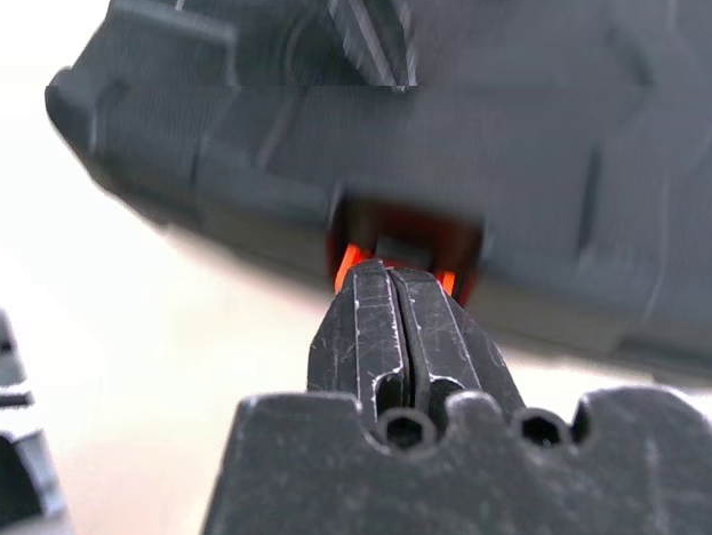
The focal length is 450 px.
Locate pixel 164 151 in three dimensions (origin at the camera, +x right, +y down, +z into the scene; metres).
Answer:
(-0.054, -0.033, 0.126)

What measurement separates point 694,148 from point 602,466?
115 mm

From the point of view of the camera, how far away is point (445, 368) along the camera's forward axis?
63 millimetres

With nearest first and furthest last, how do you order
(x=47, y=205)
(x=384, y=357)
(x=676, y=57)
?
(x=384, y=357), (x=676, y=57), (x=47, y=205)

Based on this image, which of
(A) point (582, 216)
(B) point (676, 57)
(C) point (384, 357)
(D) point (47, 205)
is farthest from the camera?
(D) point (47, 205)

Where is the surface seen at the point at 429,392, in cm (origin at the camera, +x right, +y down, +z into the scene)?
(1.0, 1.7, 6.2)

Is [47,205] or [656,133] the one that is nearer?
[656,133]

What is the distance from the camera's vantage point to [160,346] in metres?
0.158

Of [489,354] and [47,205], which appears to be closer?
[489,354]

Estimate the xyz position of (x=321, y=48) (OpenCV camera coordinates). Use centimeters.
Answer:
(-1.0, -6.6, 13.6)

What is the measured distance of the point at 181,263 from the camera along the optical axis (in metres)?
0.170

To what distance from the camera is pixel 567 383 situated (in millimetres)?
137

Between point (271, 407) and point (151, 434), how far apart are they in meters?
0.117

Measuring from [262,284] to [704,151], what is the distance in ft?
0.461

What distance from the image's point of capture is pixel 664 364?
0.117 metres

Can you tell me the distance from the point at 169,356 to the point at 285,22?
0.383 feet

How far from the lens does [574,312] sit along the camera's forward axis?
0.112 metres

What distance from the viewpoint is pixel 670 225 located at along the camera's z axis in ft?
0.364

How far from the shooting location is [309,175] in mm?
120

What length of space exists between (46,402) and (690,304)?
0.630 ft

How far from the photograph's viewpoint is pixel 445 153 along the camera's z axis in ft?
0.399

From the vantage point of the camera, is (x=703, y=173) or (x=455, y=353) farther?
(x=703, y=173)

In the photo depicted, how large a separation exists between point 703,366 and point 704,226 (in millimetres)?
35
